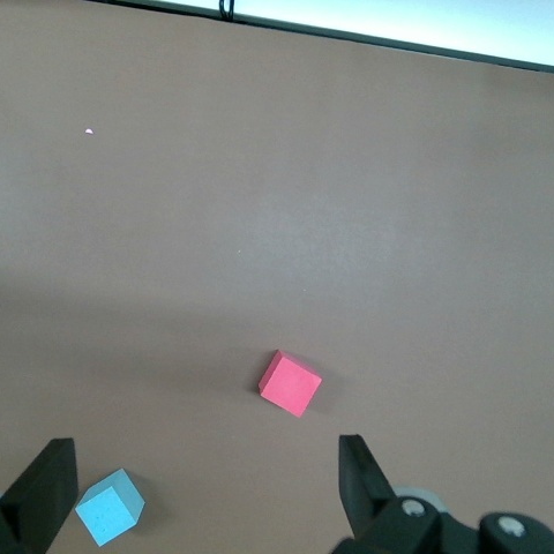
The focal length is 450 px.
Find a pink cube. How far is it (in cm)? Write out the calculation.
Position in the image: (290, 383)
Edges: (267, 371), (311, 396)
Apparent size = √((311 - 267)² + (396 - 371)²) = 51 px
Real size ≈ 6.5 cm
Depth = focal length × real size / apparent size = 450 × 6.5 / 51 = 57.4 cm
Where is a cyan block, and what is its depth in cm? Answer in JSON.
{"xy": [111, 507], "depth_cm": 58.2}
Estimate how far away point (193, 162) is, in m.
0.634
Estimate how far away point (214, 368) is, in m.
0.638
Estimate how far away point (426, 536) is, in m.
0.094
